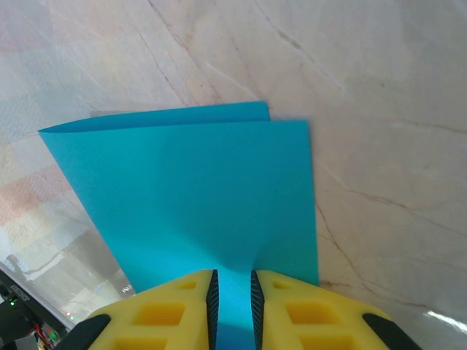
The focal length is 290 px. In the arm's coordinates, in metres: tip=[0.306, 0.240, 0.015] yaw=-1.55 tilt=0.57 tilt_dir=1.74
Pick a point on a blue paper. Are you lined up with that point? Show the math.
Blue paper: pixel (182, 200)
Where the gripper would land: (239, 277)
Error right in the image: about -0.019 m
Error up in the image: about 0.025 m
Image right, in the arm's axes = (cos(yaw), sin(yaw)) = (cos(-1.55), sin(-1.55)) = (0.021, -1.000)
Image up, in the arm's axes = (-sin(yaw), cos(yaw)) = (1.000, 0.021)
Move = error right * image right + error up * image up = -0.019 * (0.021, -1.000) + 0.025 * (1.000, 0.021) = (0.025, 0.020) m
Goal = tip + move = (0.306, 0.240) + (0.025, 0.020) = (0.331, 0.260) m
Length of the move = sqrt(0.025^2 + 0.020^2) = 0.032 m
Lined up (within 0.02 m)? 0.032 >= 0.02, so no
